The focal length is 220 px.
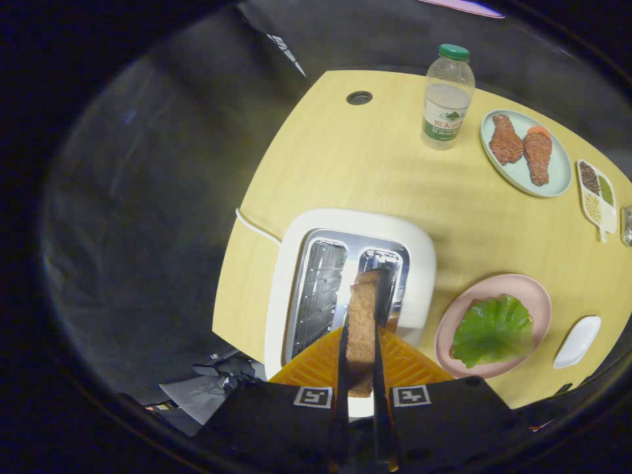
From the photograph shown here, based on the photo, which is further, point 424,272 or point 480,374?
point 480,374

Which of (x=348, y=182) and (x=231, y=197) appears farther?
(x=231, y=197)

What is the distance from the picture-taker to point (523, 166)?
22.1 centimetres

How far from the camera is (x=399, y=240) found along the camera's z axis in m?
0.14

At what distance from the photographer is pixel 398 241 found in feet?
0.46

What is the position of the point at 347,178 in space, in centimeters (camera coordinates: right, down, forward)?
(4.9, -11.2, 34.6)

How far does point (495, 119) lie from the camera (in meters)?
0.23

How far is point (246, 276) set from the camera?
39.9 cm

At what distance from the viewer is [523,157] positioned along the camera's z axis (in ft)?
0.72

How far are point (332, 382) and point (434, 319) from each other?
26.0 centimetres

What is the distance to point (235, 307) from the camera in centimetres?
40.4

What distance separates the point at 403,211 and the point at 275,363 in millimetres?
283

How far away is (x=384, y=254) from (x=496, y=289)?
0.22m

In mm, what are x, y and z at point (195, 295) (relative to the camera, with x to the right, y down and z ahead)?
(-402, 203, 602)

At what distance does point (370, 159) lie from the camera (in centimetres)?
33.6

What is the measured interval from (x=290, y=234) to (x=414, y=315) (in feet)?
0.39

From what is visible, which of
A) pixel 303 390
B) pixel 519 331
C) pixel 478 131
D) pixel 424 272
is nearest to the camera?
pixel 303 390

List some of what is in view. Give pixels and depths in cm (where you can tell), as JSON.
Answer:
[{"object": "white toaster", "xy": [420, 263], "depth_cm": 13.1}, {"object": "pink plate", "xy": [538, 296], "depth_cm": 17.6}, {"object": "leafy greens", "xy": [492, 329], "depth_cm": 20.0}, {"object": "water bottle", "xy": [446, 99]}, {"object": "small empty white tray", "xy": [577, 341]}]
